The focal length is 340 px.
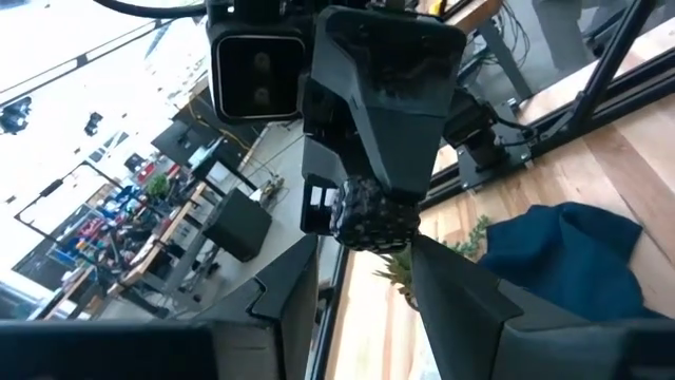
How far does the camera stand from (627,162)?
0.464m

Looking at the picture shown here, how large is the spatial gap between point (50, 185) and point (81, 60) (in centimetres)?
134.4

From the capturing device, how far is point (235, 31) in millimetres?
159

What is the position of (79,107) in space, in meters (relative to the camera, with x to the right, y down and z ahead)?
(-2.824, -0.933, 3.672)

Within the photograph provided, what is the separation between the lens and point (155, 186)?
12.591 ft

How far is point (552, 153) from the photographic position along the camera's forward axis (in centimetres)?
56.9

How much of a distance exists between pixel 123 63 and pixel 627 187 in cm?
467.8

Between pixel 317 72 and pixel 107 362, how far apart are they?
0.130 meters

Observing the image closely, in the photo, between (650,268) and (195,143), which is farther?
(195,143)

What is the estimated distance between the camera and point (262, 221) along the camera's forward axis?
13.113ft

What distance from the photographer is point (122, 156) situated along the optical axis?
3.885 m

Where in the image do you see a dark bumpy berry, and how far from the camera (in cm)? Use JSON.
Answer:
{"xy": [374, 209], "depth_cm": 9.7}

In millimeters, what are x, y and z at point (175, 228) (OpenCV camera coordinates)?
(-1729, 373, 3587)

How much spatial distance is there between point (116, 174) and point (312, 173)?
14.570 ft

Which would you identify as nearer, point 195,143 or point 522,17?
point 522,17

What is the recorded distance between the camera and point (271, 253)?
3498 mm

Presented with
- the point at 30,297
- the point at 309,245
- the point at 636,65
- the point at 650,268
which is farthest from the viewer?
the point at 30,297

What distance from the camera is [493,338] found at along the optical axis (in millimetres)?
61
